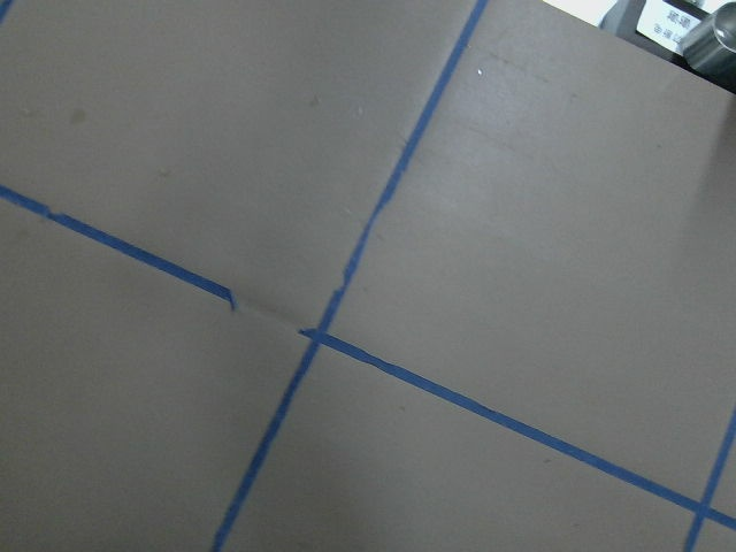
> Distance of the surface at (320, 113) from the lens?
50.5 cm
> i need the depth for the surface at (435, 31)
52.3 cm
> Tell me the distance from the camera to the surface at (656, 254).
52.0 cm
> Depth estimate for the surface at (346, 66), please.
51.2 cm
